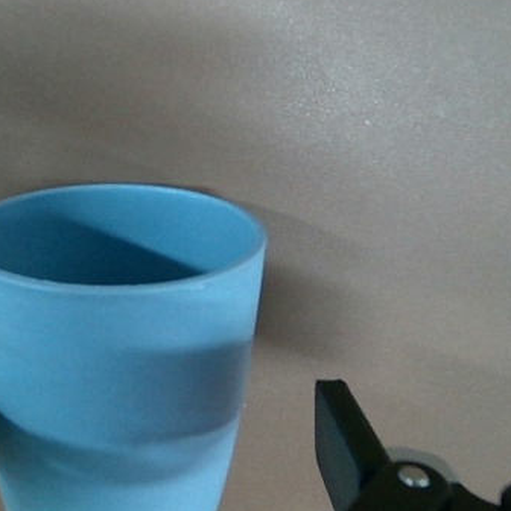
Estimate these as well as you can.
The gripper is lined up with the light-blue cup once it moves 0.2 in left and 1.6 in up.
